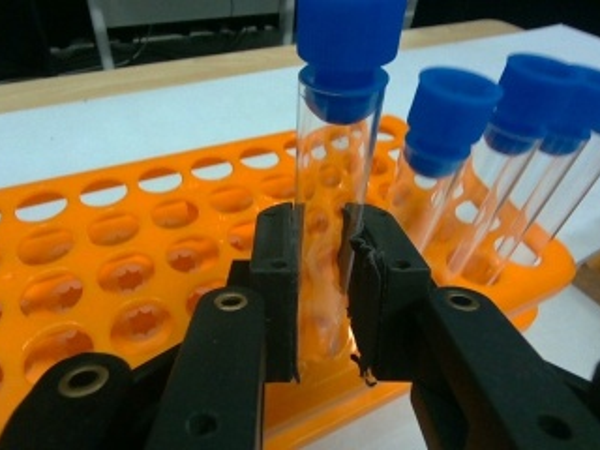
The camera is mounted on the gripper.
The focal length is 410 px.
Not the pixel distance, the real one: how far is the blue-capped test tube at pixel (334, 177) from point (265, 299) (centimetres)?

Best guess: 2.7 centimetres.

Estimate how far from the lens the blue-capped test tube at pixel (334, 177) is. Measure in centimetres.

Roughly 7.1 centimetres from the viewpoint.

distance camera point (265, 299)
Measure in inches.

I'd say 3.1 inches.

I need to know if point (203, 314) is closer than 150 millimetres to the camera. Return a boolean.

True

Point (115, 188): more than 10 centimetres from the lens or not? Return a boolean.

True

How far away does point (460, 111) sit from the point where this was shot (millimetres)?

About 78 millimetres.

